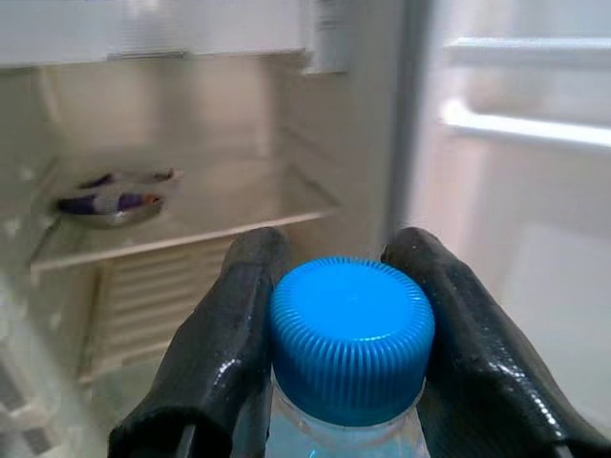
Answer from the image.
I'm about to grab the blue ribbed cap @ (353, 326). How wide is it? (Unit: centimetres) Roughly is fine.
=> 3 centimeters.
Say the depth of the blue ribbed cap @ (353, 326). (Unit: centimetres) Roughly is fine.
=> 6 centimeters.
